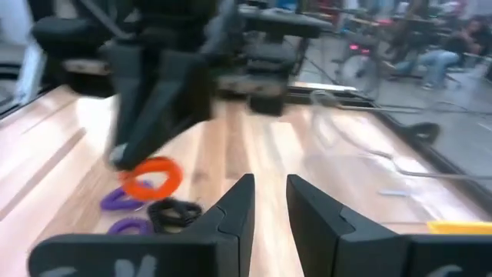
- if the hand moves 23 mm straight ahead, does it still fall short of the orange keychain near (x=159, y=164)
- yes
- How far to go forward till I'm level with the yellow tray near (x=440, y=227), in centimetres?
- Estimated 9.1 cm.
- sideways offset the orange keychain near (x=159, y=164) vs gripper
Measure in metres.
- Close to 0.070 m to the left.
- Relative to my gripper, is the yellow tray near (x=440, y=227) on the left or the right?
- Should be right.
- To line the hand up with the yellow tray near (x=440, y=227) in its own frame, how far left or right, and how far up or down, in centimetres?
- It's 16.8 cm to the right and 10.2 cm down.
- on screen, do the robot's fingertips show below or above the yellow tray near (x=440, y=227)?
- The robot's fingertips appear above the yellow tray near (x=440, y=227) in the frame.
